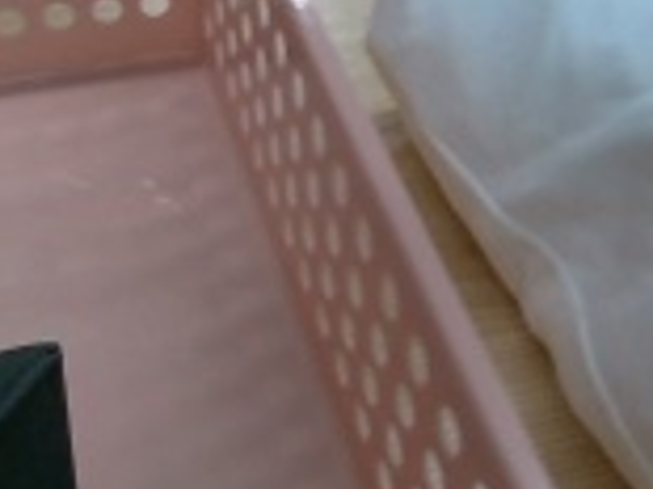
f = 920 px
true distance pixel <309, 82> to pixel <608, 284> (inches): 3
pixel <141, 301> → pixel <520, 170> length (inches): 4
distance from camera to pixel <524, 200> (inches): 9
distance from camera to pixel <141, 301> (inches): 10
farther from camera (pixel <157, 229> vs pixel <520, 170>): pixel <157, 229>
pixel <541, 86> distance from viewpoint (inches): 9
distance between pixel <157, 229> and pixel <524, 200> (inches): 4
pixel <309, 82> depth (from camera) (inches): 8
